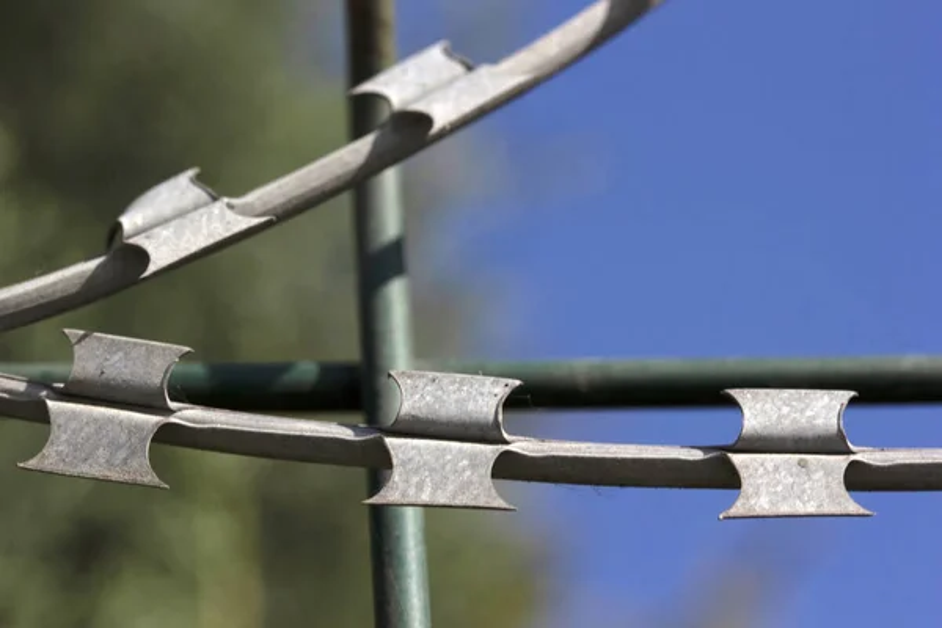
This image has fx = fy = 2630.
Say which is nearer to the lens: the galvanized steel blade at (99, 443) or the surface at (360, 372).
galvanized steel blade at (99, 443)

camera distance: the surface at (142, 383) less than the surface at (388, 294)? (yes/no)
Yes.

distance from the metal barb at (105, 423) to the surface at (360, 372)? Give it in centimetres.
4.0

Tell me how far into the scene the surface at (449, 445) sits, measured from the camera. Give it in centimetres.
20.2

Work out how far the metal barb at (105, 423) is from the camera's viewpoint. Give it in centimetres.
20.6

